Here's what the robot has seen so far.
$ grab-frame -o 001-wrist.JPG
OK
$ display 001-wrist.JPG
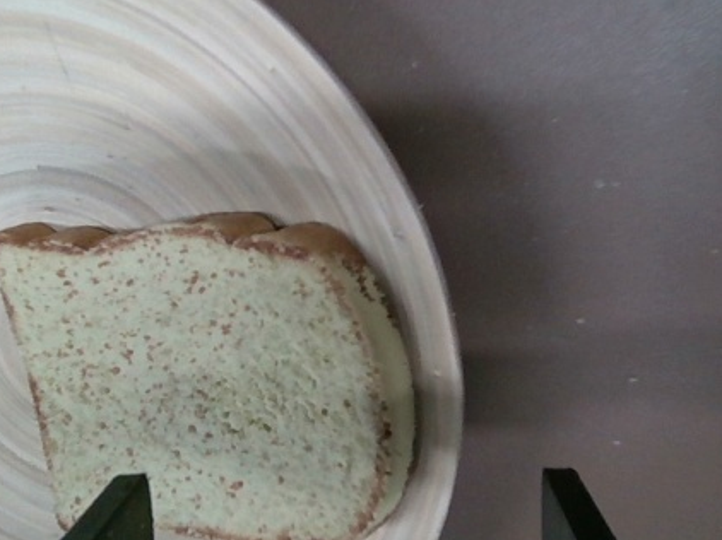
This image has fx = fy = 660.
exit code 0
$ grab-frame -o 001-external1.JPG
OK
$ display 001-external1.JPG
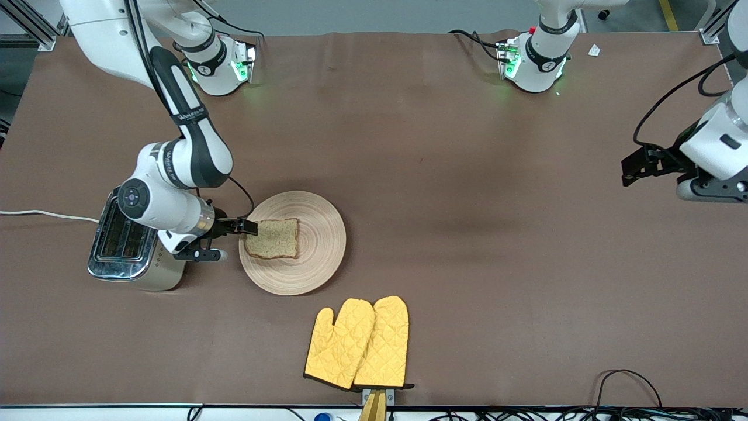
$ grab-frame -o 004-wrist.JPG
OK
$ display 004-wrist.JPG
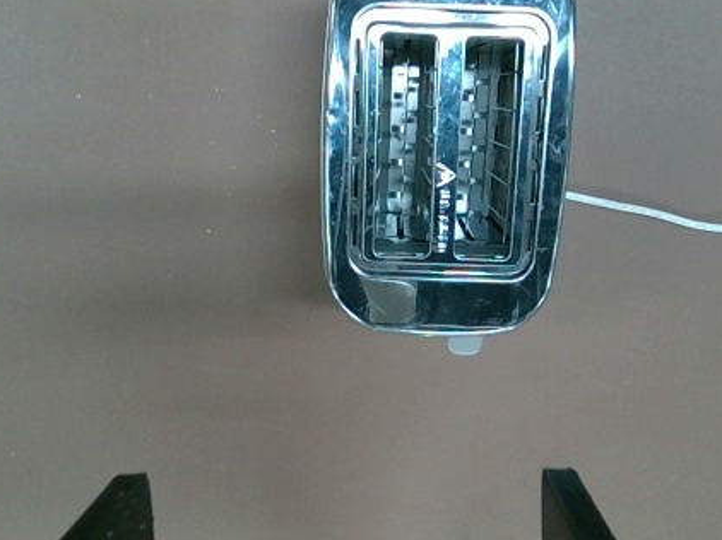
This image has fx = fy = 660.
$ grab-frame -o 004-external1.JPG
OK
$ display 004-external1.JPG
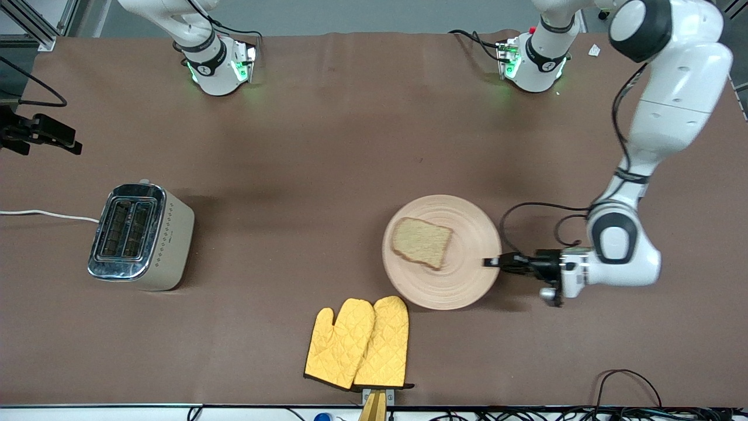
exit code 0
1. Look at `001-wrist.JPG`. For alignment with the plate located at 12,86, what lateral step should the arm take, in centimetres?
11.4 centimetres to the left.
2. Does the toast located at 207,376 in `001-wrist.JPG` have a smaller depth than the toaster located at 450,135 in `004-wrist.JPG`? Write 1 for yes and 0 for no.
1
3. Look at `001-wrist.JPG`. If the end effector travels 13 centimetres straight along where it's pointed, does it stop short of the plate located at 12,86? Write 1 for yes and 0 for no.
0
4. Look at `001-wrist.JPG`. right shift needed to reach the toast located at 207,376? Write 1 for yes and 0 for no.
0
